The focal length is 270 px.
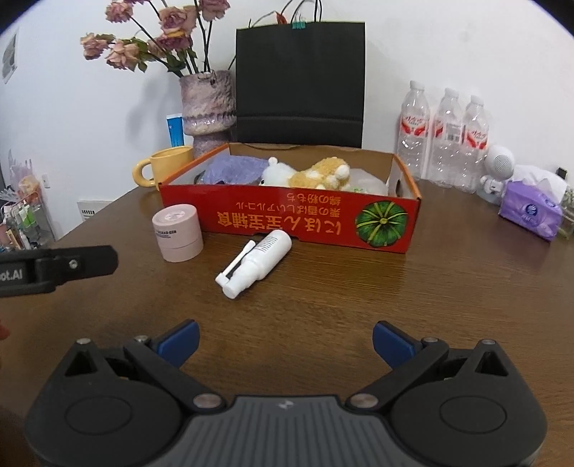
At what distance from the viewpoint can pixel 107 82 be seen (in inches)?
24.31

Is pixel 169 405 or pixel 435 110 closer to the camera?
pixel 169 405

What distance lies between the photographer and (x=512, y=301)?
0.224m

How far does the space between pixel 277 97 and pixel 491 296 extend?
48.2cm

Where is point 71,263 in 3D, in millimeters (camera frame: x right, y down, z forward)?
(-116, 2, 109)

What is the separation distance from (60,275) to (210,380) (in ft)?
0.417

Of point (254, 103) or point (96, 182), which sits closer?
point (254, 103)

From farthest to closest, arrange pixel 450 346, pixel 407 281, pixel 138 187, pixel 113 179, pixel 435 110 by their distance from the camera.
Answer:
pixel 113 179 > pixel 138 187 > pixel 435 110 > pixel 407 281 > pixel 450 346

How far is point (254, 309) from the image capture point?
238 mm

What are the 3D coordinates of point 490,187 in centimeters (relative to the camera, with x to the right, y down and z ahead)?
(46.4, -16.4, 46.2)

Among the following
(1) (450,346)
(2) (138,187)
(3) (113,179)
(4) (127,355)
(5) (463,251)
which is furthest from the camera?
(3) (113,179)

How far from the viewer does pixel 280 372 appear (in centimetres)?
18.5

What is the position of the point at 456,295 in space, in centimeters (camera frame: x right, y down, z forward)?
(17.9, 3.8, 24.0)

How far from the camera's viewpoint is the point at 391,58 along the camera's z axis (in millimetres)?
425

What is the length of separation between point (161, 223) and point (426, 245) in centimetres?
32.8

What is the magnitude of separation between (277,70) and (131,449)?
1.803 feet

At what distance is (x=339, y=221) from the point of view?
11.67 inches

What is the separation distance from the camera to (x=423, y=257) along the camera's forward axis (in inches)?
11.74

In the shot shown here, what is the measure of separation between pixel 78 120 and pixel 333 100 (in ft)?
3.400

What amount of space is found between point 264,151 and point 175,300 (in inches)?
14.10

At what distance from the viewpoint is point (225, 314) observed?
232 millimetres

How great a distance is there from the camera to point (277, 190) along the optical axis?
290 millimetres

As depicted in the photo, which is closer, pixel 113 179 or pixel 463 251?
pixel 463 251
